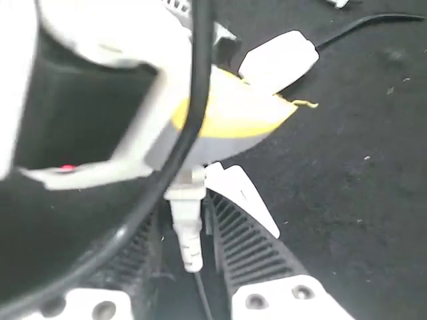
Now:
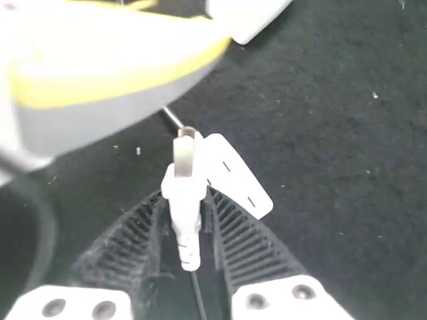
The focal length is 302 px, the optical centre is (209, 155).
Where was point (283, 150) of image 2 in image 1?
[289, 191]
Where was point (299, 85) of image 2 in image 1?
[305, 140]
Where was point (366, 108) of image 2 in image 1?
[359, 166]
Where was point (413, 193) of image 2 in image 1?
[395, 244]
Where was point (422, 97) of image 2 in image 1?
[404, 165]
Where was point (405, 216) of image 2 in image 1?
[388, 264]
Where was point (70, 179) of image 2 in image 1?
[103, 189]
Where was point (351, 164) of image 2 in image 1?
[345, 211]
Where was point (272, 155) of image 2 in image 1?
[279, 194]
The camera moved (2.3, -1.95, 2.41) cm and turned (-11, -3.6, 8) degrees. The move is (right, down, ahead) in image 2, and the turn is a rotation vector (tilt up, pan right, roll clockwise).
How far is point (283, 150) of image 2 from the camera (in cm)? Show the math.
Match in image 1: (289, 191)
Lens distortion: small
With the camera's turn undone = (289, 191) rotated by (11, 3.6, -8) degrees = (310, 120)
Disparity in y = 120 - 150 = -30 px
Pixels from centre = 120 - 155 = -35 px
Depth = (focal length * move down - pixels from centre * move ahead) / disparity = (302 * (-1.95) - (-35) * 2.41) / (-30) = (-588.9 - (-84.35)) / (-30) = -504.55 / (-30) = 16.8 cm
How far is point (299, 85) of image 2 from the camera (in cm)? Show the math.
Match in image 1: (305, 140)
Lens distortion: small
With the camera's turn undone = (305, 140) rotated by (11, 3.6, -8) degrees = (323, 64)
Disparity in x = 323 - 299 = 24 px
Pixels from centre = 323 - 209 = 114 px
Depth = (focal length * move right - pixels from centre * move ahead) / disparity = (302 * 2.3 - 114 * 2.41) / 24 = (694.6 - 274.74) / 24 = 419.86 / 24 = 17.5 cm
